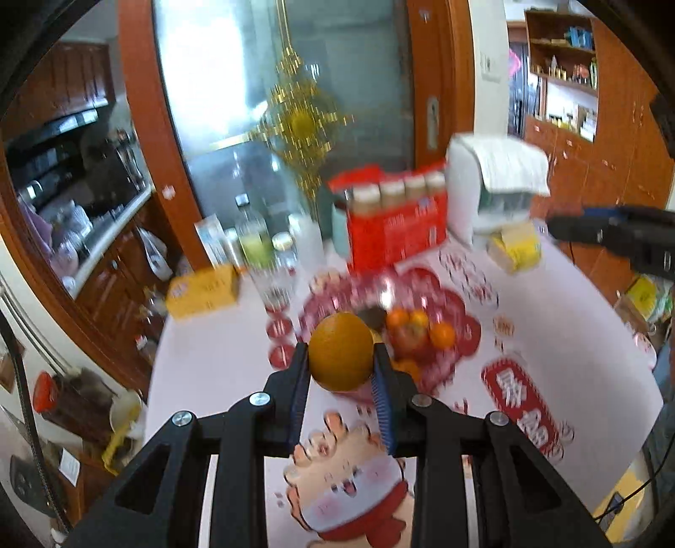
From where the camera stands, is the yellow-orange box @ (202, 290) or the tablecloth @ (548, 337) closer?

That would be the tablecloth.

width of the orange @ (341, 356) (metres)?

Just about 0.03 m.

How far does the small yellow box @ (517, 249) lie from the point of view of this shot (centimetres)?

Roughly 53 cm.

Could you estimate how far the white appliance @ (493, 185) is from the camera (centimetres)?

46 cm or so.

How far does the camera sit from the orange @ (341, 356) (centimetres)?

The camera is 10 cm from the orange @ (341, 356).

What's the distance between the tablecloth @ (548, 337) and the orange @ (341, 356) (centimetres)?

Best guess: 54 cm.

